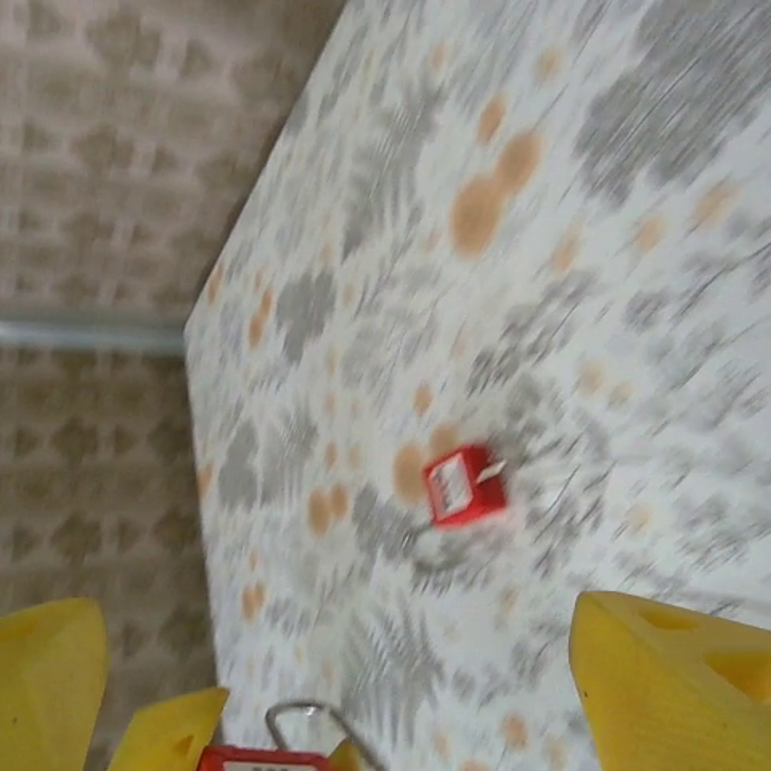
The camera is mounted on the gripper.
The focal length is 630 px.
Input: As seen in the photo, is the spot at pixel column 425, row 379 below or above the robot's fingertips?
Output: above
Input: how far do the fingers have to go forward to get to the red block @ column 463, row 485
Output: 0.221 m
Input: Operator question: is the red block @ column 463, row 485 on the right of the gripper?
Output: yes
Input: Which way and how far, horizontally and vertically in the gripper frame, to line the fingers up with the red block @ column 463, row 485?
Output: right: 0.074 m; down: 0.125 m
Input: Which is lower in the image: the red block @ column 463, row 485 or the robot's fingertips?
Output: the robot's fingertips
